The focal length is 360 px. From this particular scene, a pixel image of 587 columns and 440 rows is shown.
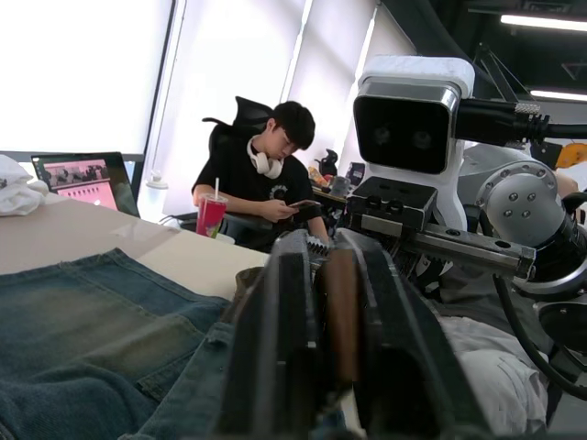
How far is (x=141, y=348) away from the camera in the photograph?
31.9 cm

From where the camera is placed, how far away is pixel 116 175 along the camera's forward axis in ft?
3.41

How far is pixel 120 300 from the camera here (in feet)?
1.30

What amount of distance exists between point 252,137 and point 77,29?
69.7 centimetres

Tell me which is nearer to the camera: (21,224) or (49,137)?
(21,224)

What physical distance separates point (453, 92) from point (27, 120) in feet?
3.62

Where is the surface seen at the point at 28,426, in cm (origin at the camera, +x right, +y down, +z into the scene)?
(-15.9, 12.4, 21.4)

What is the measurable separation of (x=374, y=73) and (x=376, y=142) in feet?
0.10

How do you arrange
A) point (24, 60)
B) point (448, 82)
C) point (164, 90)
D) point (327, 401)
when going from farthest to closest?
point (164, 90)
point (24, 60)
point (448, 82)
point (327, 401)

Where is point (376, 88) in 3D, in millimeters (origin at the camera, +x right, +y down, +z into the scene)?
(36, -57, 157)

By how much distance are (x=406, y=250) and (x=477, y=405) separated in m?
0.12

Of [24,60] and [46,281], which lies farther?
[24,60]

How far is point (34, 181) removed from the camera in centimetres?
63.1

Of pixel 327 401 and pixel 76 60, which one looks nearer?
pixel 327 401

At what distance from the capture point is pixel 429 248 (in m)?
0.16

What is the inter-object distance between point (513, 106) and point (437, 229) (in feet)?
0.20

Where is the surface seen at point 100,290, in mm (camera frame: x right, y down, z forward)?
(-219, 80, 405)

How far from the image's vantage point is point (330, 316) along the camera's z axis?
2.65 inches

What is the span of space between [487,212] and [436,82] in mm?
143

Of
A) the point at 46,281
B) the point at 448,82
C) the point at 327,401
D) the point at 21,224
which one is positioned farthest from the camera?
the point at 21,224

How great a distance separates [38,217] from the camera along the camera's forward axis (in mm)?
565

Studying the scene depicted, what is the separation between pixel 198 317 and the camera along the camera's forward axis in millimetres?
386

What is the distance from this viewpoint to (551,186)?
0.786 ft
